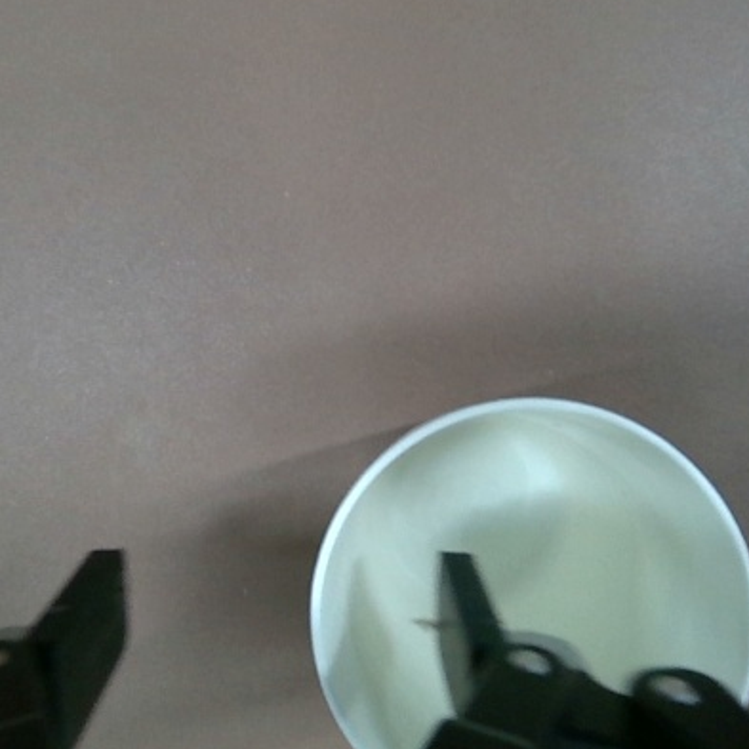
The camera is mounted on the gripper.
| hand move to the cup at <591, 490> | 80 mm to the right, then 18 mm up, then 30 mm forward. |
